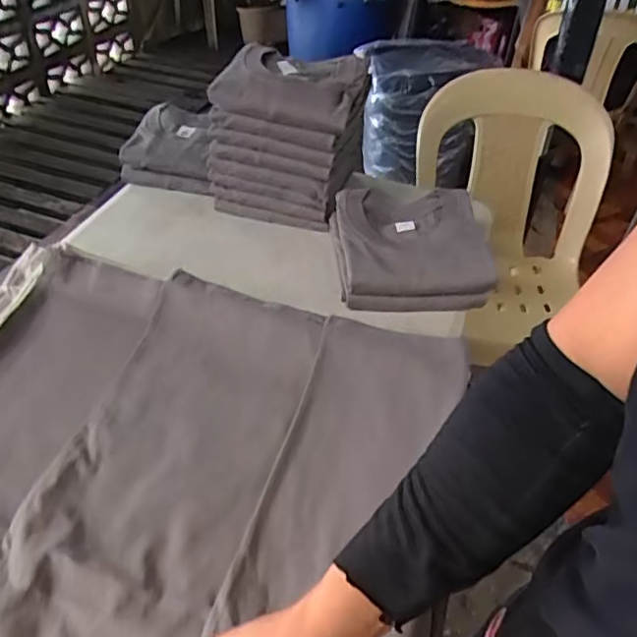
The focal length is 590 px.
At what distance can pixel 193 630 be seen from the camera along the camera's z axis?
45.8 centimetres

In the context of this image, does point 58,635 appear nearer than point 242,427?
Yes

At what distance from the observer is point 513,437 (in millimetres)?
362

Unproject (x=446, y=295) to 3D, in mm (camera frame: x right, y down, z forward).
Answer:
(178, -32, 820)

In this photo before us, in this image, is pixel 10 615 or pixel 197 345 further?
pixel 197 345

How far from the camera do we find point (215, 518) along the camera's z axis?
0.539 metres

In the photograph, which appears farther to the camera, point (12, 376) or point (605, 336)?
point (12, 376)

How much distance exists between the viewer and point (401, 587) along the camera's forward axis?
0.353 m

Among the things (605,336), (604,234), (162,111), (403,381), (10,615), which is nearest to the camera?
(605,336)

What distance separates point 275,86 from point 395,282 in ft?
1.130

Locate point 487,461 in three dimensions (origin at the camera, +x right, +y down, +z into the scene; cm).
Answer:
(10.3, 8.8, 36.3)

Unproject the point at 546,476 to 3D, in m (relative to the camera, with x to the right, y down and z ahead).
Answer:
(0.136, 0.094, 0.354)

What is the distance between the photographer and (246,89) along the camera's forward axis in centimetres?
85.2

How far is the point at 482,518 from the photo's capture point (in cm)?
35.7

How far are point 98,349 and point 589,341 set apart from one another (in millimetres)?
554

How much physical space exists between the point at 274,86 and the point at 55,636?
730 mm

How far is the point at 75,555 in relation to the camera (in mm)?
487

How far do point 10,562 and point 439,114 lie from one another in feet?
3.958

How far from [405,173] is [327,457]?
2.096 m

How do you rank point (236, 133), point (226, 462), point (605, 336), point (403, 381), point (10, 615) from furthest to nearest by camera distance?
point (236, 133) > point (403, 381) > point (226, 462) > point (10, 615) > point (605, 336)

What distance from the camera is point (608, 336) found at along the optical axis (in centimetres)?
31.3

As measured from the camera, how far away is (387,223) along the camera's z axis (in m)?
0.893

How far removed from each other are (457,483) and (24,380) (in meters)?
0.511
